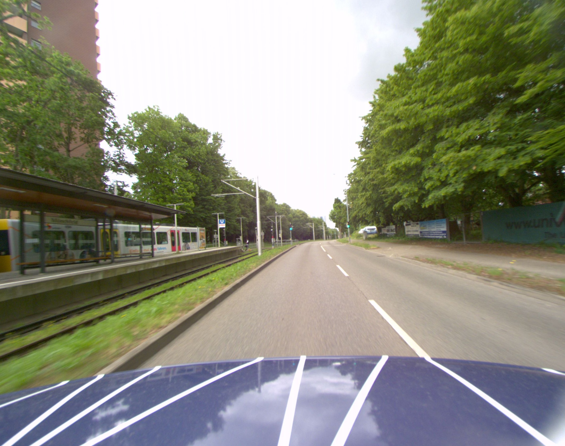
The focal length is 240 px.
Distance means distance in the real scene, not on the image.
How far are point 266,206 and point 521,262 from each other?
61.0m

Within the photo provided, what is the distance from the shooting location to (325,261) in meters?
13.9

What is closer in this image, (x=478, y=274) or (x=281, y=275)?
(x=478, y=274)

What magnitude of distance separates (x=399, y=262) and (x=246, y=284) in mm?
8181

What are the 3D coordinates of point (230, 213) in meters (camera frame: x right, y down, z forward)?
(-9.66, -1.73, 47.99)

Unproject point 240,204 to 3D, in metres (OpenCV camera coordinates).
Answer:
(-9.07, -4.13, 56.18)

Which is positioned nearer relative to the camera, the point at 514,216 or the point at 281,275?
the point at 281,275

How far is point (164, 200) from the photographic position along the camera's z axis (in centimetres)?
3662

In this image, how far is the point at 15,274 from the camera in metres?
11.8

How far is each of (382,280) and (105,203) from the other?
12.5 meters

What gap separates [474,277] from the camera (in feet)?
22.8

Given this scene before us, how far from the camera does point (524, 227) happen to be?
35.7ft

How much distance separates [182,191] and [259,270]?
27.2 meters

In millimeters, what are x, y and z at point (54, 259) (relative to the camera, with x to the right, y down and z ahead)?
(-12134, 1998, 14147)

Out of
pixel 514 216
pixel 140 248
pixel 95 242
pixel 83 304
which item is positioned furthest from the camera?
pixel 140 248

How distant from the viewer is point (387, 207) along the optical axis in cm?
1952

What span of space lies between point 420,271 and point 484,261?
3.10m

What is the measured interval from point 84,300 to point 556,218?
63.9ft

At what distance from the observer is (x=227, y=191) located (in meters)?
48.7

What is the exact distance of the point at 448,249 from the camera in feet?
48.8

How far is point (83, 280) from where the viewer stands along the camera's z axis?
30.1 ft

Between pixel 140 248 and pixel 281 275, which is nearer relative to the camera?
pixel 281 275

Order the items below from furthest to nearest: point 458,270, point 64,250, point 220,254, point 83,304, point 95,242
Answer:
point 220,254, point 95,242, point 64,250, point 83,304, point 458,270
